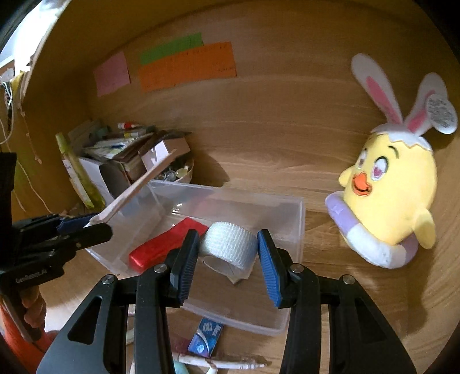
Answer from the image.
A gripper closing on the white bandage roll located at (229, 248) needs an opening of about 3.7 centimeters.
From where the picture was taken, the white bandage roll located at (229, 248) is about 10.2 centimeters away.
